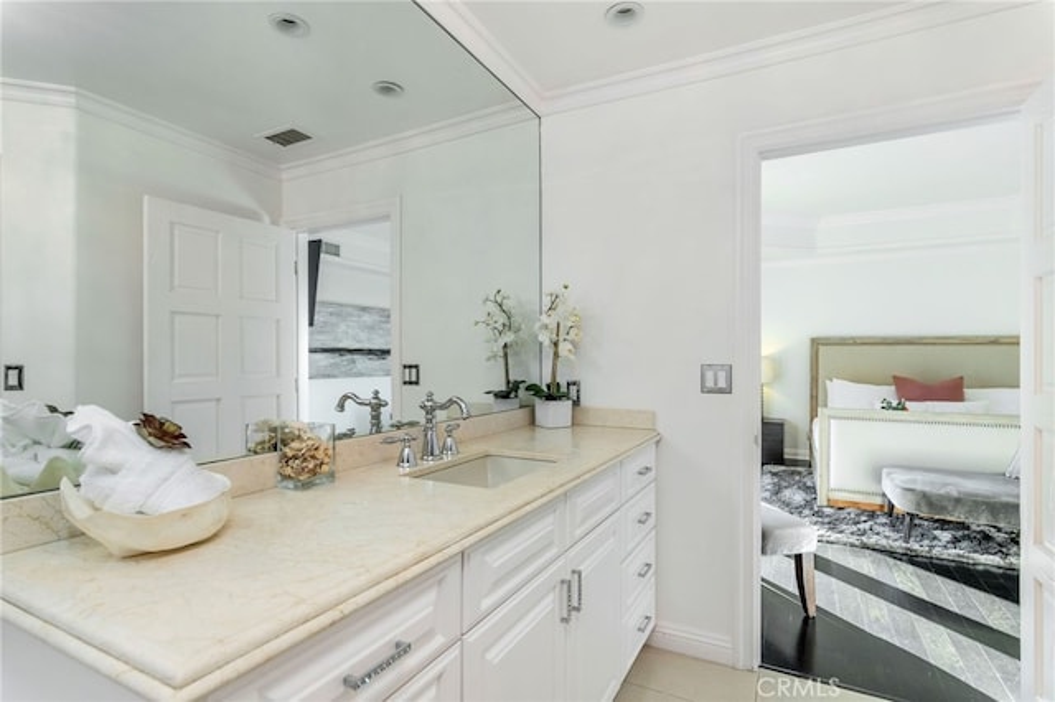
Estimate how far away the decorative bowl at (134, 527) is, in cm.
80.5
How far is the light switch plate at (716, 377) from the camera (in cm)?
207.4
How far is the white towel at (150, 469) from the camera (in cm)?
84.8
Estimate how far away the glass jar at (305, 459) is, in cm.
128.1
